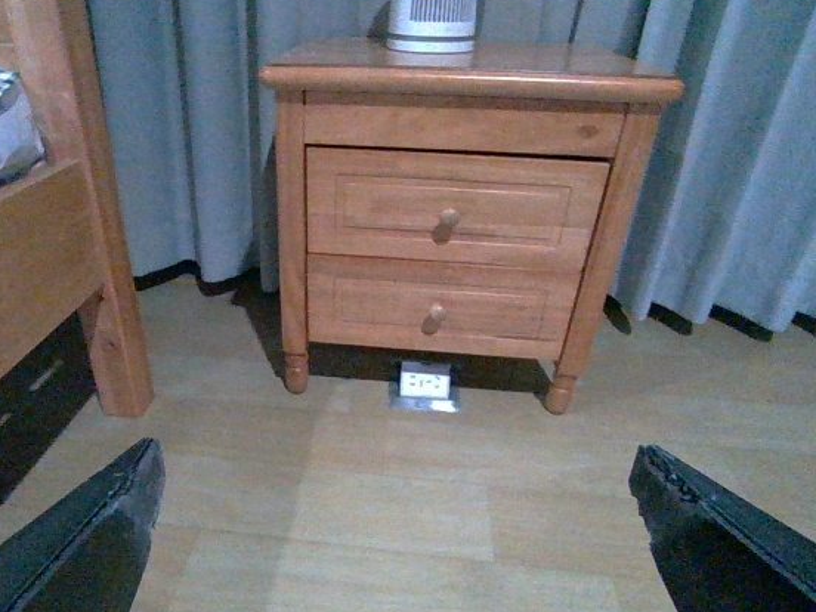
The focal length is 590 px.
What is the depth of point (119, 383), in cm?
85.9
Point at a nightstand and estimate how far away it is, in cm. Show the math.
Position in the image: (459, 188)
Opposite edges: (279, 207), (624, 234)
Size in the image = sqrt((624 - 279)^2 + (234 - 207)^2) = 346 px
Actual size ≈ 44.4 cm
Depth = focal length * actual size / size in the image = 590 * 44.4 / 346 = 75.7 cm
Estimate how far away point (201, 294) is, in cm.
124.8
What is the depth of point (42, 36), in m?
0.601
